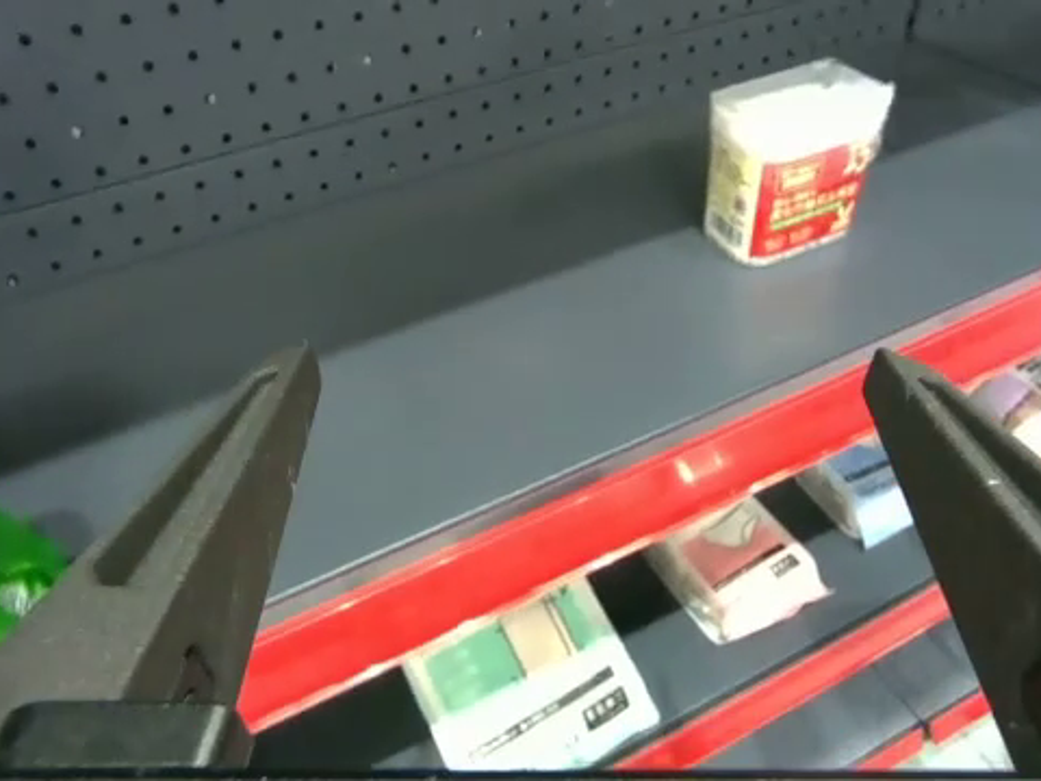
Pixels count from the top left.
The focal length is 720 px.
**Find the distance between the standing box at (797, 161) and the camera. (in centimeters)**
34.5 cm

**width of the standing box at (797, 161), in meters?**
0.080 m

